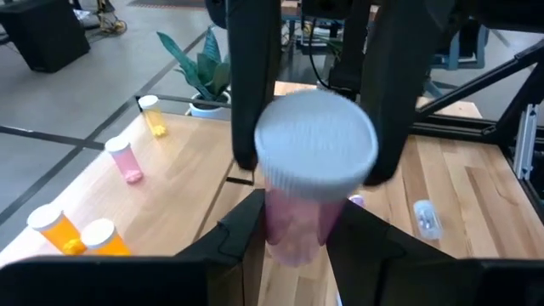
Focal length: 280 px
Ranked by vertical place in the image, with rank 1 nearest the top edge, which of the pink bottle at column 117, row 144 or the potted plant at column 206, row 73 has the lower-numbered rank?
The potted plant.
After a horizontal mirror of the image, is the potted plant at column 206, row 73 found to the right or left of the pink bottle at column 117, row 144?
Left.
Is the strip of image to the left of the pink bottle at column 117, row 144 narrower than the strip to its right?
Yes.
Imagine a barrier running down the left edge of the frame. Which would be nearer to it sideways, the yellow bottle at column 148, row 102 or the white cap at column 316, row 139?
The yellow bottle.
